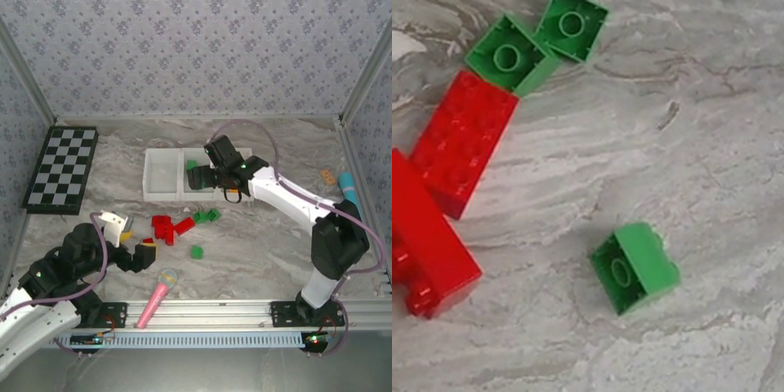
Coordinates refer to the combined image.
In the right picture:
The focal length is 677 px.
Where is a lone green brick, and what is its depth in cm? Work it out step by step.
Position in the image: (631, 264)
Edges: (615, 229), (650, 296)
Span in pixels = √((650 − 615)² + (296 − 229)²) = 76 px
Actual span ≈ 3.2 cm
Distance = focal length × actual span ÷ span in pixels = 677 × 3.2 ÷ 76 = 28.5 cm
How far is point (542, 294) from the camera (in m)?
0.300
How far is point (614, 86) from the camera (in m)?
0.374
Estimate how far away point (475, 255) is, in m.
0.299
